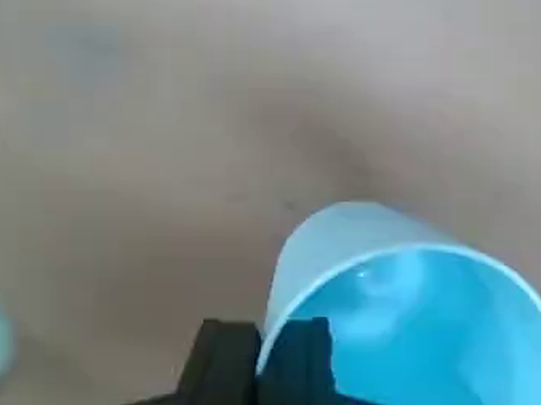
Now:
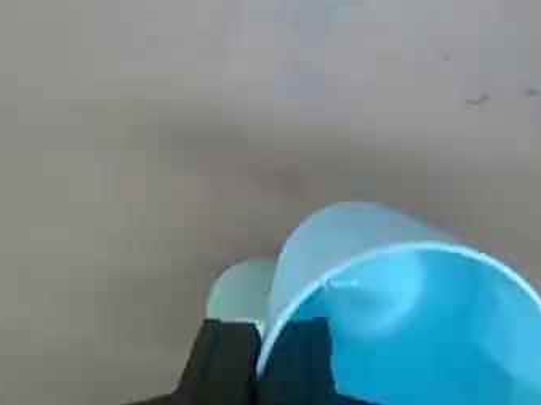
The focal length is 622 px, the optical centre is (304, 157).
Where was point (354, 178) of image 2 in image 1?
[75, 237]
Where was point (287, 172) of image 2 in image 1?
[6, 208]
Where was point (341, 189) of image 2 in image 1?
[59, 244]
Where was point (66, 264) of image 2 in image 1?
out of view
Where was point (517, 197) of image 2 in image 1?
[242, 311]
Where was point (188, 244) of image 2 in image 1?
out of view
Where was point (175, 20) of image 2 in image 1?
out of view
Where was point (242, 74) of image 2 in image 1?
out of view
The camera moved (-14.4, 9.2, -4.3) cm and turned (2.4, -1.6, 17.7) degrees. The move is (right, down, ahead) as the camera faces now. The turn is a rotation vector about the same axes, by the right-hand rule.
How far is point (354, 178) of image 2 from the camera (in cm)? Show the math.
Same point in image 1: (75, 237)
Lens distortion: small
With the camera's turn undone = (75, 237) rotated by (-2.4, 1.6, -17.7) degrees = (131, 326)
Shift in x = 131 - 354 = -223 px
Pixels from centre = 131 - 304 = -173 px
Depth = (focal length * move right - pixels from centre * move ahead) / shift = (622 * (-14.4) - (-173) * (-4.3)) / (-223) = (-8956.8 - 743.9) / (-223) = -9700.7 / (-223) = 43.5 cm
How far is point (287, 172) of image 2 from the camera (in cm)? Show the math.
Same point in image 1: (6, 208)
Lens distortion: small
With the camera's turn undone = (6, 208) rotated by (-2.4, 1.6, -17.7) degrees = (58, 318)
Shift in x = 58 - 287 = -229 px
Pixels from centre = 58 - 304 = -246 px
Depth = (focal length * move right - pixels from centre * move ahead) / shift = (622 * (-14.4) - (-246) * (-4.3)) / (-229) = (-8956.8 - 1057.8) / (-229) = -10014.6 / (-229) = 43.7 cm
